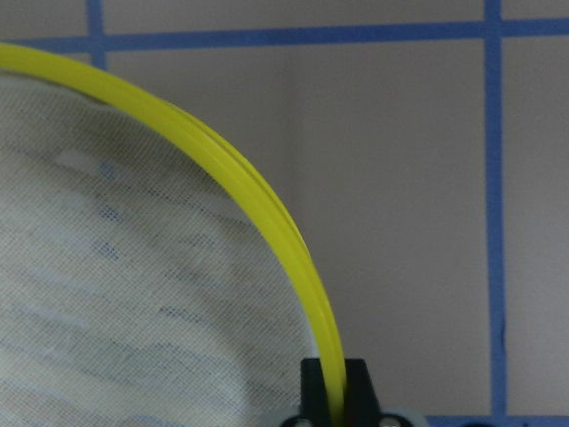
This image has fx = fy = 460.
Out of the surface at 69,79 and the surface at 223,75, which is closer in? The surface at 69,79.
Tell me the distance between the camera and the surface at 159,169. A rough figure will do. 16 centimetres.
Straight-line distance, the surface at 159,169 to the surface at 500,240? A rough figure will do. 21 centimetres.
Please report the distance between the lens and the surface at 500,240. A rough figure will do. 27 centimetres.
How much distance lies between the surface at 69,79 and the surface at 311,21, point to point? A rough figure will do. 18 centimetres.
